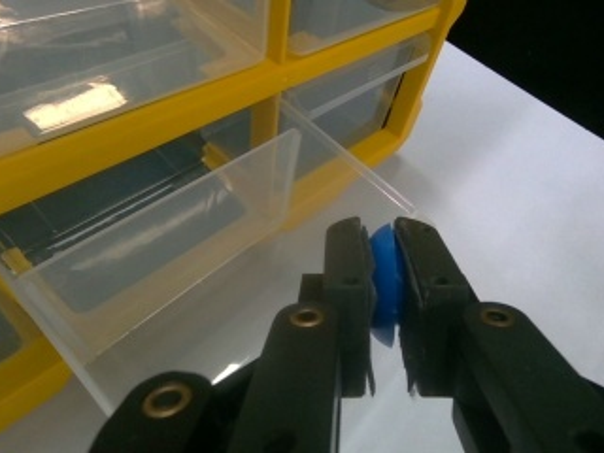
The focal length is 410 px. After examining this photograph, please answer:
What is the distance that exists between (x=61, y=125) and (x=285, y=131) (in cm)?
8.9

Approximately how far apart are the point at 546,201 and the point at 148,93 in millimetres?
306

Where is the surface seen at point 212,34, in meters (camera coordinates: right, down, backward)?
(-0.032, -0.068, -0.148)

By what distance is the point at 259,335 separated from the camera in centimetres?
22.3

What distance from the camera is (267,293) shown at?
0.779 feet

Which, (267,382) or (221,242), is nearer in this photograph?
(267,382)

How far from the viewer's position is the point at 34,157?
12.6 centimetres

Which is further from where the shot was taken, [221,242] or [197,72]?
[221,242]

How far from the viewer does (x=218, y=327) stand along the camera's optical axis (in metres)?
0.22

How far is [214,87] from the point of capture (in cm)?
15.6

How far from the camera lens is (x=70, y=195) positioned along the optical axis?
9.10 inches

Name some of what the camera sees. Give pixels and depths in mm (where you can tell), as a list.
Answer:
- small blue disc [384,287]: 86 mm
- pulled-out clear drawer [167,234]

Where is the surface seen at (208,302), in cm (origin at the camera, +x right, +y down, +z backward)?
(-5.1, 4.2, -23.0)

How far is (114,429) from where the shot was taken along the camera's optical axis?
0.06 metres

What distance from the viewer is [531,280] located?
0.877 feet

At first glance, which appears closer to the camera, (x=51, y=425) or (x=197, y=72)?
(x=197, y=72)

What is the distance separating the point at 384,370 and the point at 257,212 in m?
0.11

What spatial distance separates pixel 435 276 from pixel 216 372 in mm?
161
